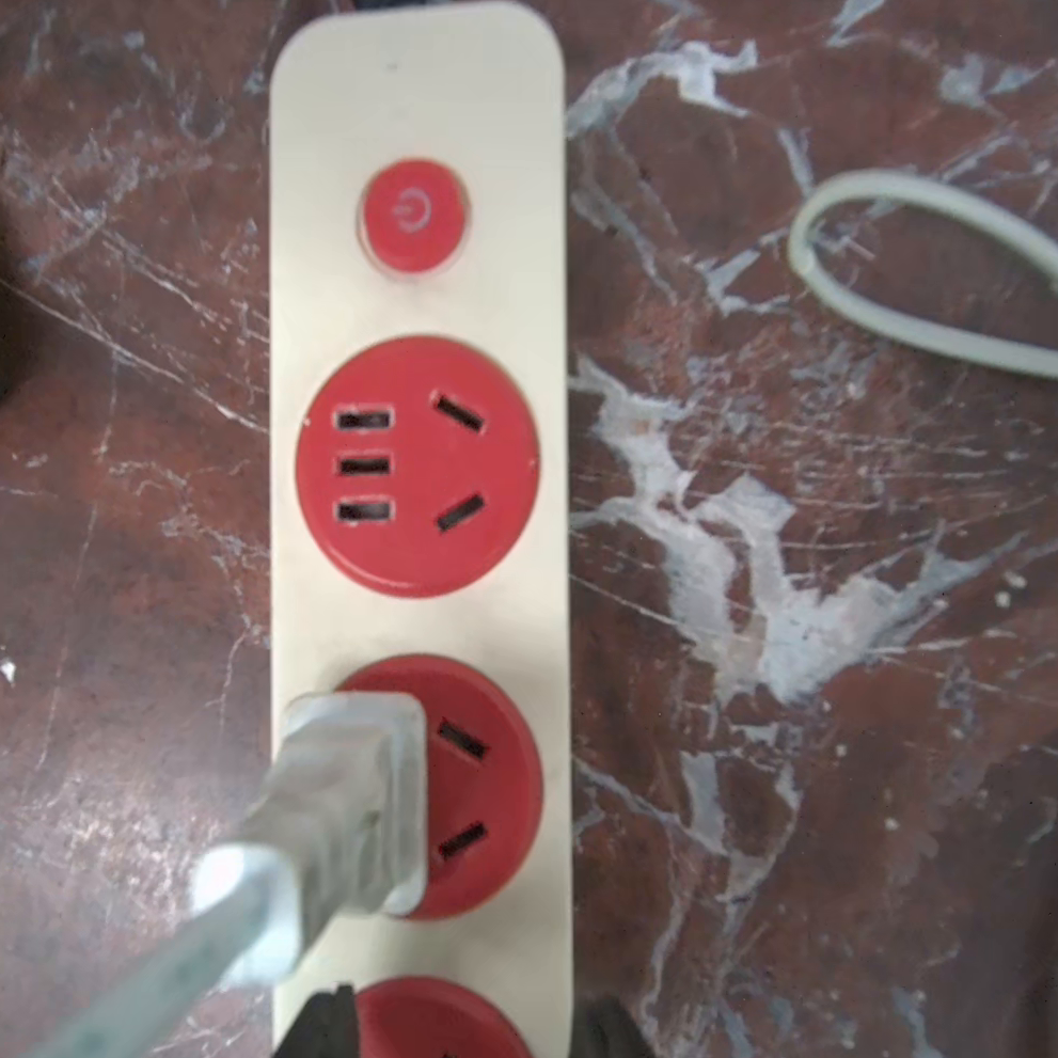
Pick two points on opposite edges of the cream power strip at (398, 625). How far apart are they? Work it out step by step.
Real span ≈ 4.6 cm
Edges: (270, 627), (569, 623)
Span in pixels = √((569 - 270)² + (627 - 623)²) = 299 px
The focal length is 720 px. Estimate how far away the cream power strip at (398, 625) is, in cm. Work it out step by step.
Depth = focal length × real span / span in pixels = 720 × 4.6 / 299 = 11.1 cm
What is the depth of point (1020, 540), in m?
0.128
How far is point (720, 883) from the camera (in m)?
0.132
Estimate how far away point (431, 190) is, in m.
0.109
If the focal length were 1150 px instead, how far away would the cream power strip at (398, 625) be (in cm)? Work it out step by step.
Depth = focal length × real span / span in pixels = 1150 × 4.6 / 299 = 17.7 cm
